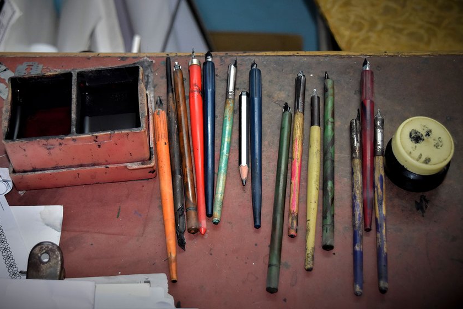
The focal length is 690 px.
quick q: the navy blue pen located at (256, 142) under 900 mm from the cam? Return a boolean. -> true
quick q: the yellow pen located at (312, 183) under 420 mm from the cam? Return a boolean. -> false
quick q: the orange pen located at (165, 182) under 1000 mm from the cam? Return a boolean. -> true
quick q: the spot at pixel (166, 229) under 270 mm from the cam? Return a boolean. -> false
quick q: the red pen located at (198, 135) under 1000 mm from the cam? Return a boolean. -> true
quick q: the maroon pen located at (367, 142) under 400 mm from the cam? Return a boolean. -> false
